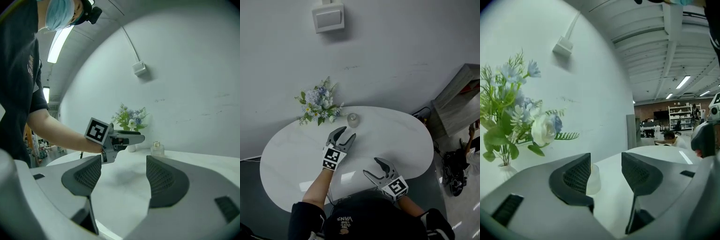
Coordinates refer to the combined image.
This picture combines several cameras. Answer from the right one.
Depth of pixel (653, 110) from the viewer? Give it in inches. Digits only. 151.3
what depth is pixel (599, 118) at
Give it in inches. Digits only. 19.3
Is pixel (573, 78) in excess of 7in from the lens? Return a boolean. True
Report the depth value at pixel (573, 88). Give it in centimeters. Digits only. 32.5
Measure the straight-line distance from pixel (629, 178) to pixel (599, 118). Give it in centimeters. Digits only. 43.2
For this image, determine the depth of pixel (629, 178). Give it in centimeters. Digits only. 6.6
